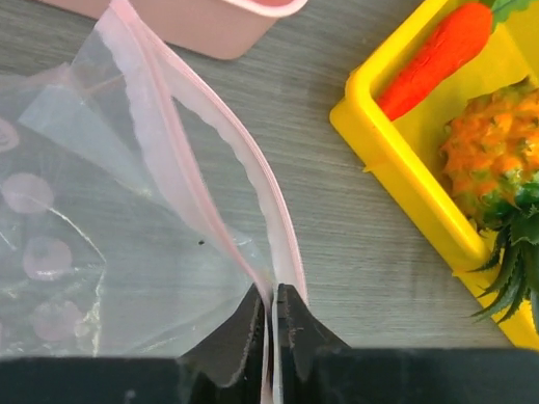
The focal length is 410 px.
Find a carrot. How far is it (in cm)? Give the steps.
Position in the image: (461, 34)
Edges: (423, 47), (450, 74)
Size in pixels = √((450 − 423)² + (74 − 47)²) = 38 px
Physical size ≈ 3.1 cm
Depth = focal length × physical size ÷ size in pixels = 410 × 3.1 ÷ 38 = 33.4 cm
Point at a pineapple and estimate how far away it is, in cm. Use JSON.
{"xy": [518, 149], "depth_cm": 27.4}
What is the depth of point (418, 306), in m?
0.349
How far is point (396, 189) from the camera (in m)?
0.321
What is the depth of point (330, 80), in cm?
31.9
